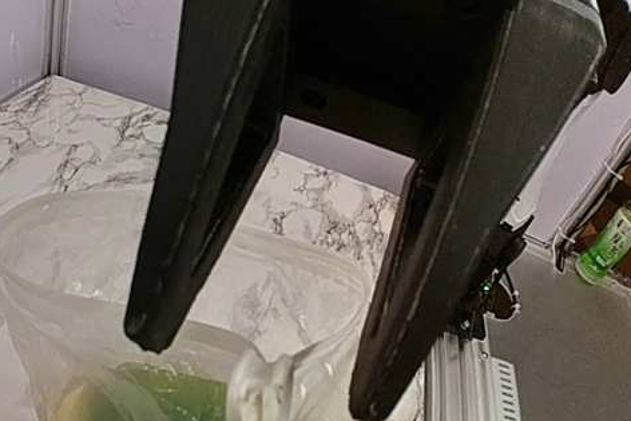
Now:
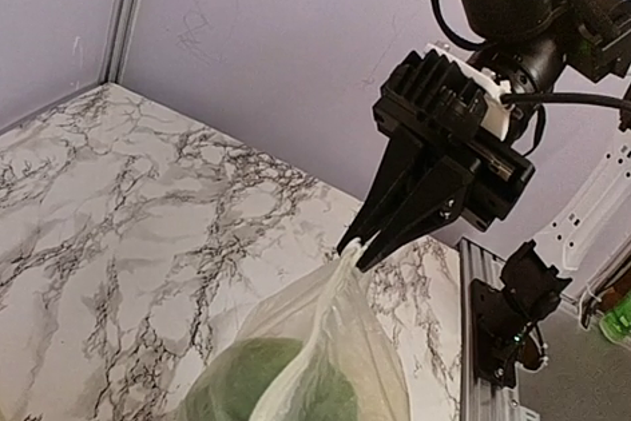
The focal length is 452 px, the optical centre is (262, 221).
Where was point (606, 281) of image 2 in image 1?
[577, 221]
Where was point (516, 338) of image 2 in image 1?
[485, 288]
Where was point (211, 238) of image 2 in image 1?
hidden
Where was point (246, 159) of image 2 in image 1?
hidden
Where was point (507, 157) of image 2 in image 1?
moved
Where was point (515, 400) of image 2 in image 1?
[485, 351]
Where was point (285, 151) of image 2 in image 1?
hidden
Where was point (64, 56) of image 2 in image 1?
[2, 55]
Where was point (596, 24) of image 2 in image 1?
moved
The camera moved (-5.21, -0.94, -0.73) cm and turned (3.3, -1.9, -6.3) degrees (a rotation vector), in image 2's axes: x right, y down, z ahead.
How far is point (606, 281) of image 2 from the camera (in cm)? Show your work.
In image 1: (577, 221)
Lens distortion: too large to triangulate
Depth by eye ~ 67.9 cm
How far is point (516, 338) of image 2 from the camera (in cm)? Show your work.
In image 1: (485, 288)
Lens distortion: too large to triangulate
Depth by eye ~ 54.6 cm
